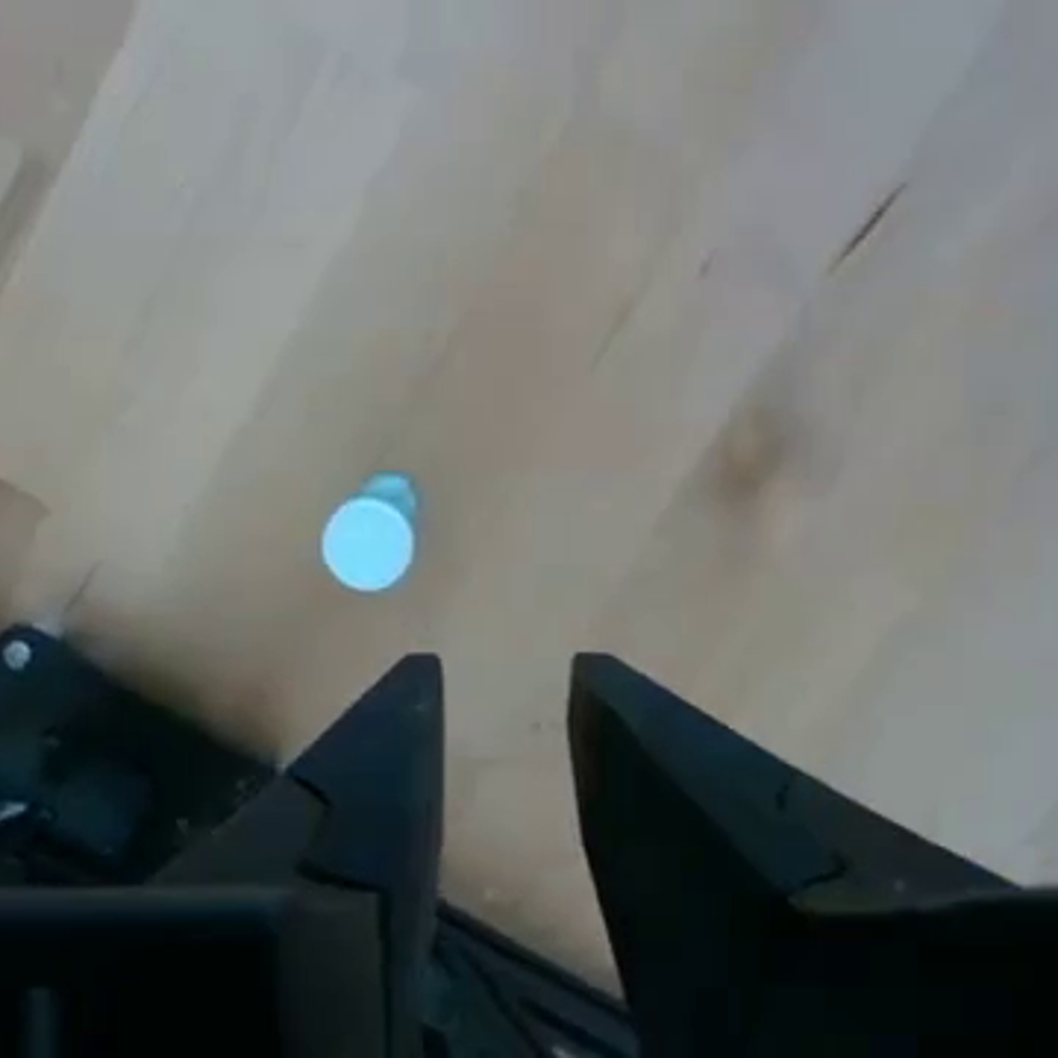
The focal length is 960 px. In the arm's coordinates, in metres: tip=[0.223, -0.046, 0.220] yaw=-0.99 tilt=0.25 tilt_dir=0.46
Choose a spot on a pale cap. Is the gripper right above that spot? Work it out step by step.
Pale cap: pixel (374, 545)
Spot straight below the gripper: (418, 529)
Gap right in the image ~ -0.015 m
Gap up in the image ~ 0.000 m
Image right, in the arm's axes = (cos(yaw), sin(yaw)) = (cos(-0.99), sin(-0.99)) = (0.549, -0.836)
Image up, in the arm's axes = (-sin(yaw), cos(yaw)) = (0.836, 0.549)
Move = gap right * image right + gap up * image up = -0.015 * (0.549, -0.836) + 0.000 * (0.836, 0.549) = (-0.008, 0.013) m
Goal = tip + move = (0.223, -0.046) + (-0.008, 0.013) = (0.215, -0.033) m
Length of the move = sqrt((-0.008)**2 + 0.013**2) = 0.015 m
Lined up (within 0.02 m)? 0.015 < 0.02, so yes
